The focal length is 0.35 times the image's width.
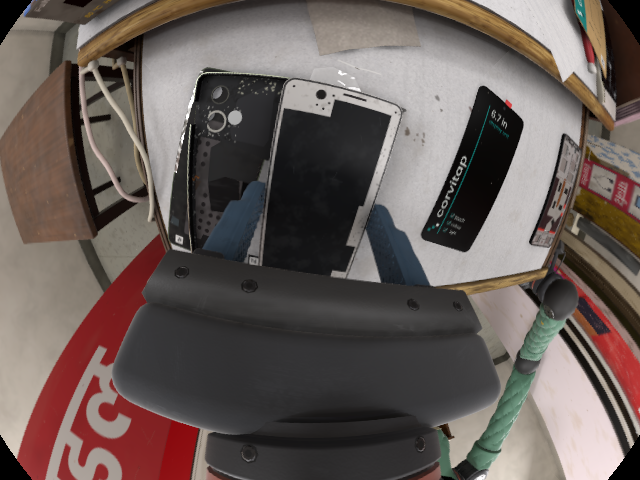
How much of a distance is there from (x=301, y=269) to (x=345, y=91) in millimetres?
129

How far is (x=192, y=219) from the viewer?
17.8cm

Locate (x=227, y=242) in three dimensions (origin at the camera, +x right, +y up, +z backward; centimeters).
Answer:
(-3.8, -0.1, -8.8)

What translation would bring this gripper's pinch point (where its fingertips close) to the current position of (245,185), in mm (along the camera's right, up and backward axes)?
(-58, 19, -18)

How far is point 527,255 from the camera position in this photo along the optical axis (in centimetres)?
22.7

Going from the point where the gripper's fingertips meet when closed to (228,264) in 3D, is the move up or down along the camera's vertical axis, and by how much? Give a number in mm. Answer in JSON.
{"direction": "down", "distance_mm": 31}

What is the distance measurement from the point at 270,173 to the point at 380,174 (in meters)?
0.07

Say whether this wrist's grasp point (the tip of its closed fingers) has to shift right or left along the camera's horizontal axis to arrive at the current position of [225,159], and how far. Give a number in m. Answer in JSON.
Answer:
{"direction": "left", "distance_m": 0.072}

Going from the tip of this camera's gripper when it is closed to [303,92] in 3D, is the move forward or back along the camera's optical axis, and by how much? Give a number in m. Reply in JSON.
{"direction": "back", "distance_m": 0.043}

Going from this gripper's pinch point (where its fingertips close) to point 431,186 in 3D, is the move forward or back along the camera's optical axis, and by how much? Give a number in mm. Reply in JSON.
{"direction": "forward", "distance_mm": 26}

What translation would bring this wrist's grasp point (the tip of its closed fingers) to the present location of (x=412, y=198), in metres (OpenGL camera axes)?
(0.081, 0.012, -0.031)

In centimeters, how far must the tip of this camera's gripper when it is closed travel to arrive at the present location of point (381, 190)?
6.1

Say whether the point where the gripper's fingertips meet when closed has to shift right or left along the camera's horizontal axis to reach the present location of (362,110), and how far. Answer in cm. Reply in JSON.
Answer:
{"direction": "right", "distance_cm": 2.6}

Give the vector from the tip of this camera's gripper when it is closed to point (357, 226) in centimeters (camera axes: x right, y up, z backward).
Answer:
(2.7, -1.4, -0.5)

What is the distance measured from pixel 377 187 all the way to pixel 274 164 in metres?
0.07

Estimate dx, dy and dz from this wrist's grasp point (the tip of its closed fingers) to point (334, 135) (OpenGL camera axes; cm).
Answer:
(1.0, 3.7, 2.9)

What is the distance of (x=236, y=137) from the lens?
0.15 metres

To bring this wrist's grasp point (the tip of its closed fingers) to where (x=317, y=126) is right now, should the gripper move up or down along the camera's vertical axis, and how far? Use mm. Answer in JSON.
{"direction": "up", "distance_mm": 42}

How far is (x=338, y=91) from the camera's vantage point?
108 millimetres

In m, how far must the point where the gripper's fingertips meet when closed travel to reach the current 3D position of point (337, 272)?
0.06
